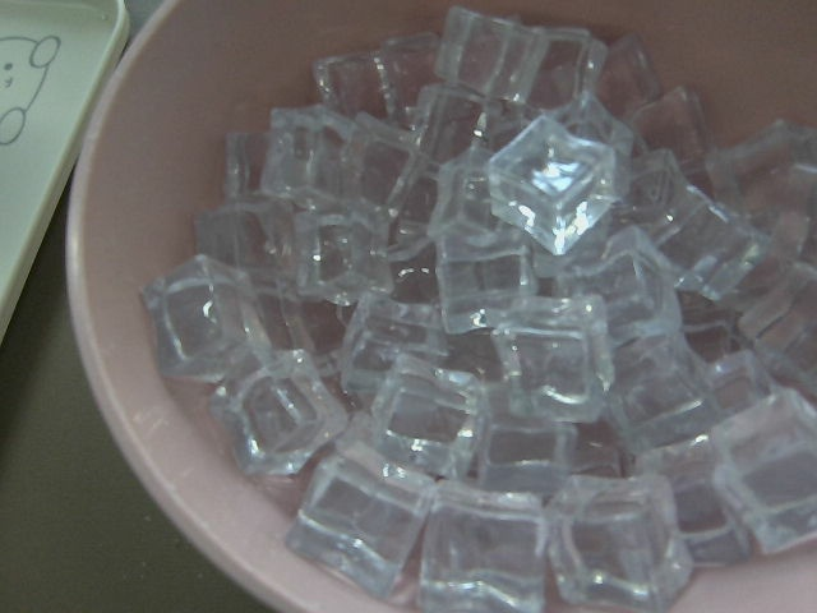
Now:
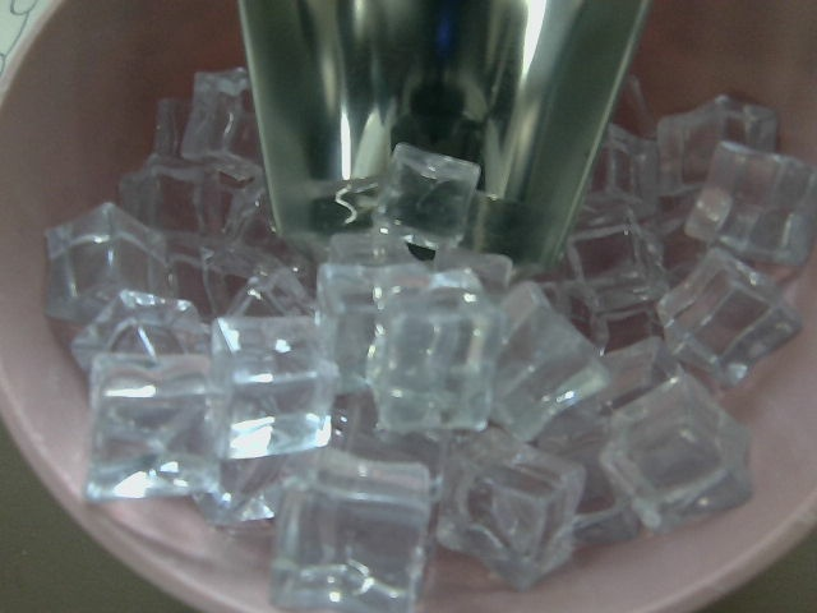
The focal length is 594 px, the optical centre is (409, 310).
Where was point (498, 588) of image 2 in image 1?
out of view
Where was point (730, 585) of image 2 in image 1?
out of view
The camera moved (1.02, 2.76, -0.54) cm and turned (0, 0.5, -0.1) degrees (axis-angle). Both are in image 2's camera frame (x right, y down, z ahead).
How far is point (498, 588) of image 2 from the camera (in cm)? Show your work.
Match in image 1: out of view, so can't triangulate
Estimated depth ≈ 10.8 cm
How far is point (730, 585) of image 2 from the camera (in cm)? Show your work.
Match in image 1: out of view, so can't triangulate
Estimated depth ≈ 9.2 cm
